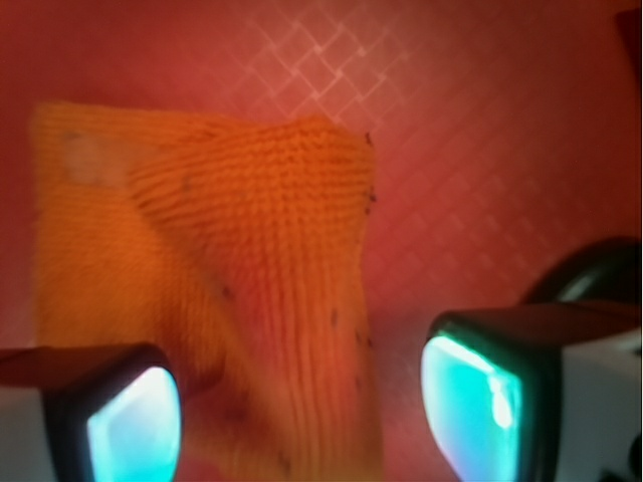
Report the depth value at the point at (x=151, y=81). In mm, please.
=> The range from the camera to the point at (x=151, y=81) is 83 mm.
The point at (x=509, y=168): less than 40 mm from camera? Return a boolean.
=> false
How far from the point at (x=393, y=275) is the point at (x=151, y=81), in mm?
=> The 3D distance between the point at (x=151, y=81) and the point at (x=393, y=275) comes to 85 mm.
What's the camera depth reading for the point at (x=237, y=35), in mm?
=> The point at (x=237, y=35) has a depth from the camera of 83 mm.
